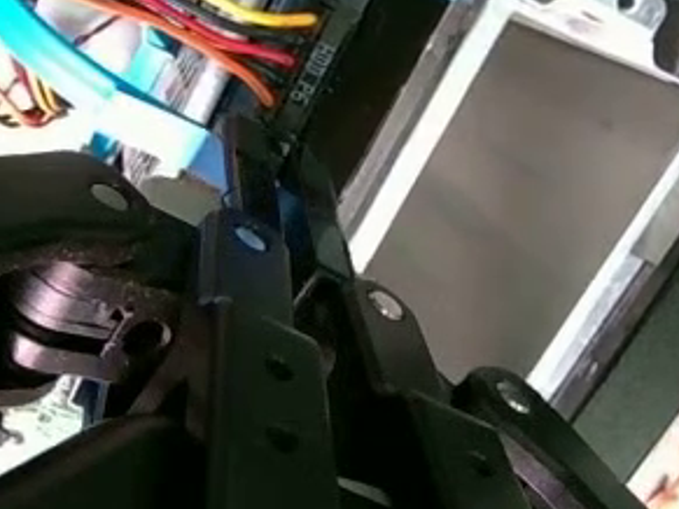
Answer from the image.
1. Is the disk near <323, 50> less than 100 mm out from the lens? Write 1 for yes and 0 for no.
0
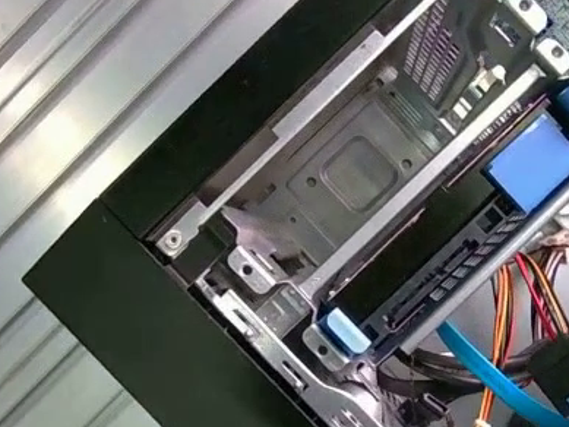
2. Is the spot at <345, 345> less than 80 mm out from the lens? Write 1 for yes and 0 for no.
0
